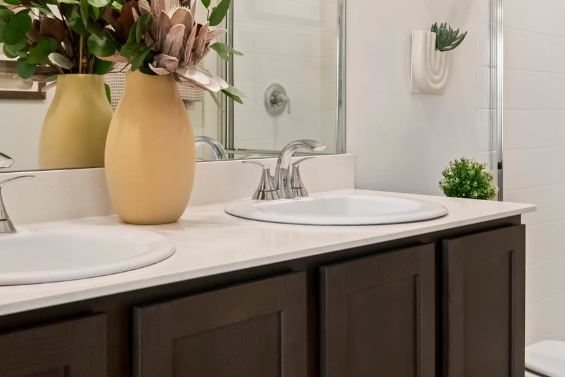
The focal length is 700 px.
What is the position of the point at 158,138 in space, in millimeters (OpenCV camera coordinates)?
(-216, -88, 1209)

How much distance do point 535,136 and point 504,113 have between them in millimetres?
222

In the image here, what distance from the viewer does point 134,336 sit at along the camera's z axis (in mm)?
834

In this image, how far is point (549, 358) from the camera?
6.81 ft

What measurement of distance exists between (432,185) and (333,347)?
1.11m

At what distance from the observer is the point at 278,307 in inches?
39.1

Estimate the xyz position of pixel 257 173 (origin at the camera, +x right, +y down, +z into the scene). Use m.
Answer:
(-0.06, -0.04, 1.64)

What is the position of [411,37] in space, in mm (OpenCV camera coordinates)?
(368, -429, 1985)

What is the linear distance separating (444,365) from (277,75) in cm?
80

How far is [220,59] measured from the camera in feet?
5.20

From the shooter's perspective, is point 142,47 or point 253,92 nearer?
point 142,47

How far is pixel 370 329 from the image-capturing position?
1.15 metres

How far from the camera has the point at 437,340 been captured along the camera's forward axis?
1327 millimetres

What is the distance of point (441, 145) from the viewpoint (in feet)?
6.97

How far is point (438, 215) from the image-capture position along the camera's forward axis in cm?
134

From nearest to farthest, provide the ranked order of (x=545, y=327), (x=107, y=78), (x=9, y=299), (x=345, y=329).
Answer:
(x=9, y=299) → (x=345, y=329) → (x=107, y=78) → (x=545, y=327)

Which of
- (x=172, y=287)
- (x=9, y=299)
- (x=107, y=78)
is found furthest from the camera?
(x=107, y=78)

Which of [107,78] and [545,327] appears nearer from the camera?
[107,78]

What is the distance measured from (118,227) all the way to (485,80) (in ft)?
5.12

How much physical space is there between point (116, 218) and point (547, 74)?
6.19ft

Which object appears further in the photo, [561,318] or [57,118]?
[561,318]

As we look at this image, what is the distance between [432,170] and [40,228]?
4.25 ft

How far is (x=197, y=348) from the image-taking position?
0.89 metres
